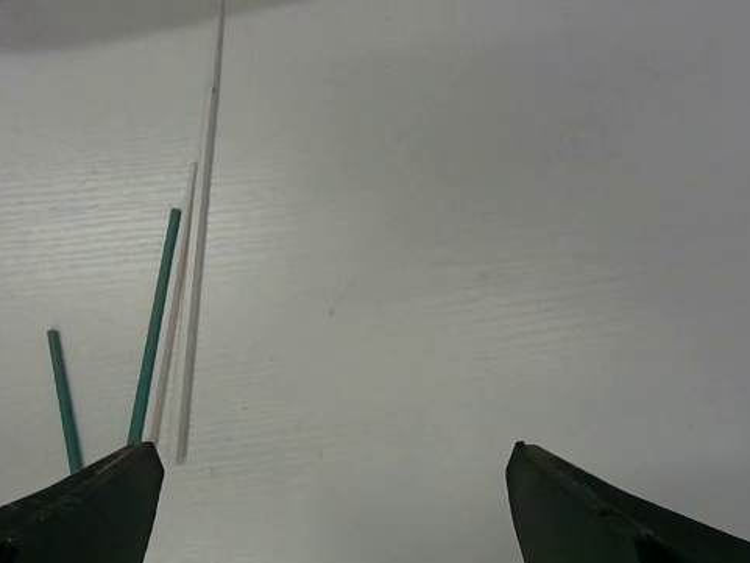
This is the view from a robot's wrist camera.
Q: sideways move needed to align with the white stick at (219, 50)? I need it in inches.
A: 2.2 inches to the left
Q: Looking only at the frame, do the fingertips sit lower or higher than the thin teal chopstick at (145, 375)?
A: Lower
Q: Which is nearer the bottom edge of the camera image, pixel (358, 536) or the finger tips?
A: Pixel (358, 536)
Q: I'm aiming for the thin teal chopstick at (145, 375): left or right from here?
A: Left
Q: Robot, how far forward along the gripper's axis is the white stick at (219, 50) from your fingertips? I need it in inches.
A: 8.9 inches
